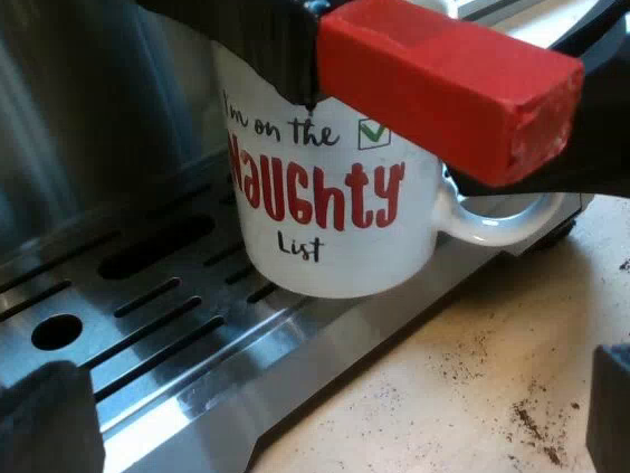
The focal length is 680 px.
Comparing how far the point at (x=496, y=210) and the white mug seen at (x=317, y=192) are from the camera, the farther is the point at (x=496, y=210).
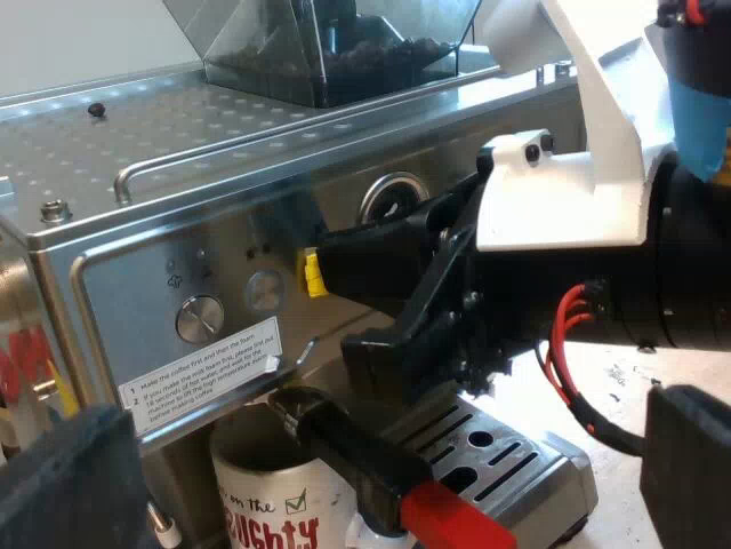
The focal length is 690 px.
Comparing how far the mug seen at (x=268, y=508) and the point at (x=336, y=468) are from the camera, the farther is the mug seen at (x=268, y=508).
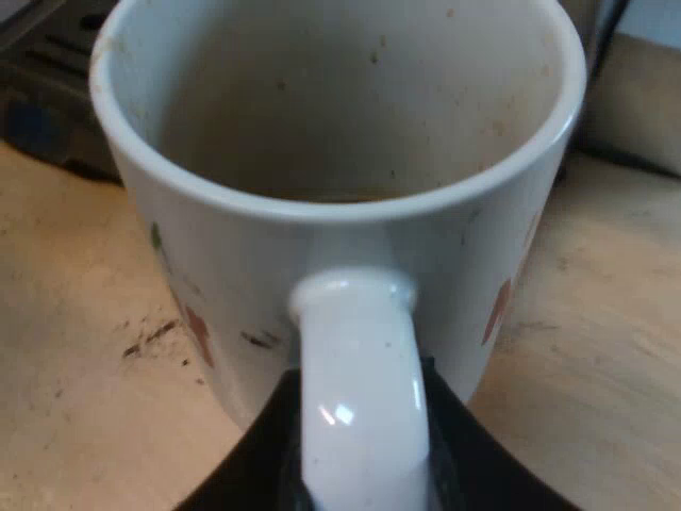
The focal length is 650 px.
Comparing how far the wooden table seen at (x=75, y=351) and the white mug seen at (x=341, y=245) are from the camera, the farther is the wooden table.
